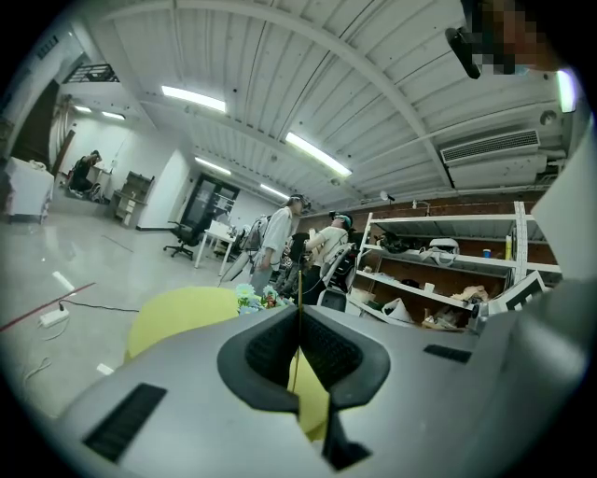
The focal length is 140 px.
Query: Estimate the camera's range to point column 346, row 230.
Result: 1.50 metres
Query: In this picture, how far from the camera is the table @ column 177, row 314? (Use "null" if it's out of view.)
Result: 0.34 metres
